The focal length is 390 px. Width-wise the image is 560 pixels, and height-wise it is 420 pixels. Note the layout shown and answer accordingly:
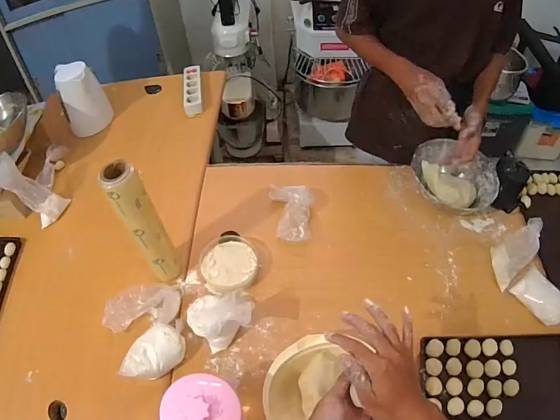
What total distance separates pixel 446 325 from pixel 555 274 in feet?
1.02

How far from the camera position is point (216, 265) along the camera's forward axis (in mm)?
768

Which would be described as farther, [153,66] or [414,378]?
[153,66]

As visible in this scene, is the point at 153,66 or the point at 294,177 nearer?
the point at 294,177

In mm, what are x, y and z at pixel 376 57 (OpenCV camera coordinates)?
(217, -345, 805)

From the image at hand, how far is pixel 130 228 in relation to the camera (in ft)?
2.01

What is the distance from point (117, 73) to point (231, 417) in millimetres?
1792

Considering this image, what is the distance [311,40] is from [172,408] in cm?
150.2

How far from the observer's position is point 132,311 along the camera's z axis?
2.348 feet

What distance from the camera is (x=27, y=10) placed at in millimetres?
1450

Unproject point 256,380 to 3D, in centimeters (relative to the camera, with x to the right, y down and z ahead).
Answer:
(-4.1, 31.0, 65.5)

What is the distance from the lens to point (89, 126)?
1.02 meters

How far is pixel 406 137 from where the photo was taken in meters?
0.91

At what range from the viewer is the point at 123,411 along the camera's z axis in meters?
0.60

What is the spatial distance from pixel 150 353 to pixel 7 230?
2.068 feet

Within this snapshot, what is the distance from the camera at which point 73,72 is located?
0.97m

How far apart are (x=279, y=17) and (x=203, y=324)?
177.5 cm

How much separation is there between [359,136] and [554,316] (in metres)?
0.65

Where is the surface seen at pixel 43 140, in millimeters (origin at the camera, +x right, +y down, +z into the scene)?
(-737, -226, 1035)

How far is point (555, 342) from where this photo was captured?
0.62m

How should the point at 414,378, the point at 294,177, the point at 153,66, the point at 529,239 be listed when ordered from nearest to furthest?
the point at 414,378 < the point at 529,239 < the point at 294,177 < the point at 153,66

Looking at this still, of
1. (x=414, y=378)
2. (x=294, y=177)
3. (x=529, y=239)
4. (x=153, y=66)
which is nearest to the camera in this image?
(x=414, y=378)
